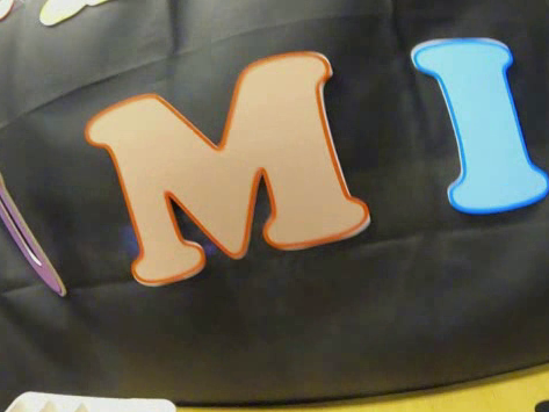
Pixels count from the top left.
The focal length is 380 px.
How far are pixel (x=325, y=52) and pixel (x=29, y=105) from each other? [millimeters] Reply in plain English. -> The segment joining pixel (x=325, y=52) and pixel (x=29, y=105) has a length of 510 millimeters.
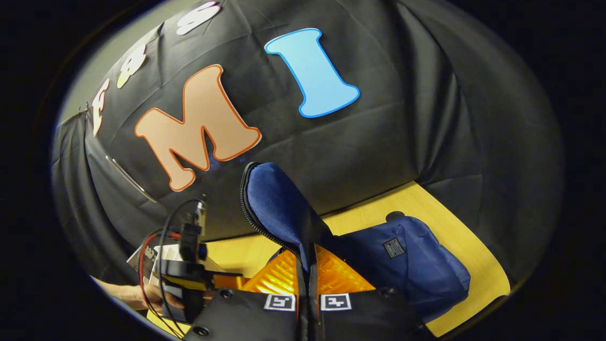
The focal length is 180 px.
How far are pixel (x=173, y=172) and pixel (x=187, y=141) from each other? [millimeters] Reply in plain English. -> The segment joining pixel (x=173, y=172) and pixel (x=187, y=141) has a length of 140 millimeters.
